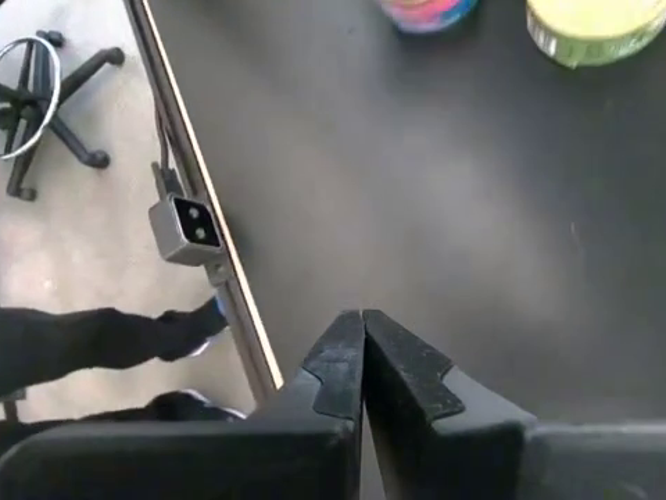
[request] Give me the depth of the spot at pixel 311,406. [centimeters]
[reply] That's 6.1 centimeters.
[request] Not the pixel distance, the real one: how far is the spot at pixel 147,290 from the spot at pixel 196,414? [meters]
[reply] About 0.431 meters apart.
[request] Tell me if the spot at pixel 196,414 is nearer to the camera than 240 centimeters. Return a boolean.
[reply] true
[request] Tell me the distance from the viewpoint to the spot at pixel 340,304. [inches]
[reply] 12.9 inches.
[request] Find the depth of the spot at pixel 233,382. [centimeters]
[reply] Roughly 124.0 centimeters from the viewpoint.
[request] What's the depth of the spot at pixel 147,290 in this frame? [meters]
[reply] It's about 1.379 meters away.
